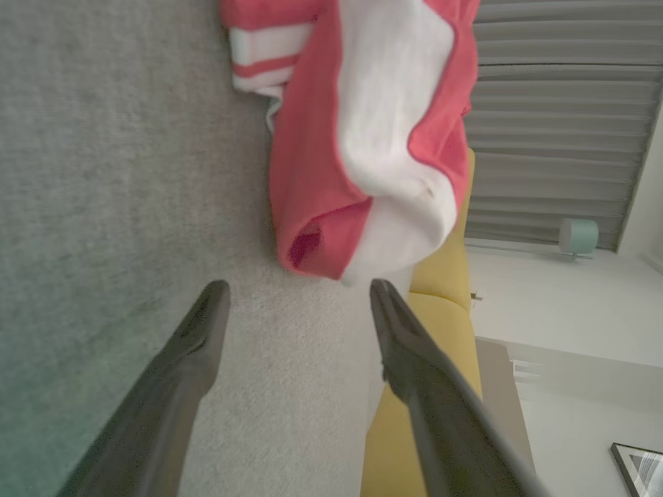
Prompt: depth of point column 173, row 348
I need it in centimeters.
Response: 7.6 cm or so.

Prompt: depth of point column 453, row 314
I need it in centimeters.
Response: 162.6 cm or so.

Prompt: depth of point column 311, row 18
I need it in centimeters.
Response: 11.4 cm or so.

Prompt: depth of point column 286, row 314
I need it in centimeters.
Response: 16.3 cm or so.

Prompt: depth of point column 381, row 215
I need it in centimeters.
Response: 11.6 cm or so.

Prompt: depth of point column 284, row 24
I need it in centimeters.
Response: 10.9 cm or so.

